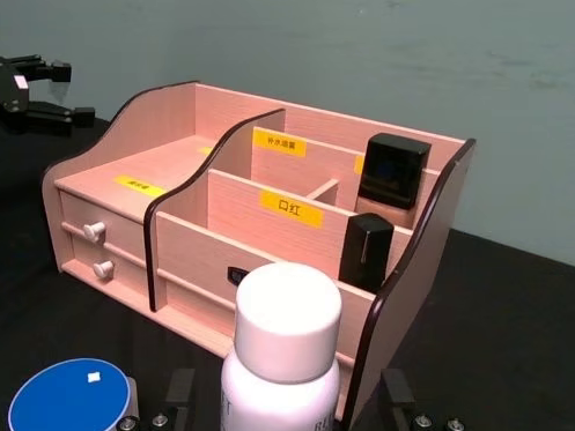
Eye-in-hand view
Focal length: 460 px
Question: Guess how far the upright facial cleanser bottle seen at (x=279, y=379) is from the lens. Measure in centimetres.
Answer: Close to 15 centimetres.

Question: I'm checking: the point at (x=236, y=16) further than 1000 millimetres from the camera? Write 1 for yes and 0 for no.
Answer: 0

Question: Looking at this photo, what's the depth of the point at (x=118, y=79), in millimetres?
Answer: Depth: 746 millimetres.

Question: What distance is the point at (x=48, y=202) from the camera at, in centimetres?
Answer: Maybe 35 centimetres.

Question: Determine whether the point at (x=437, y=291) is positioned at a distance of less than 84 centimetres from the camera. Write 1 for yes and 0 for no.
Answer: 1

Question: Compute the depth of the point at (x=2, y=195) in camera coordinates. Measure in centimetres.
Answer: 50 centimetres from the camera.

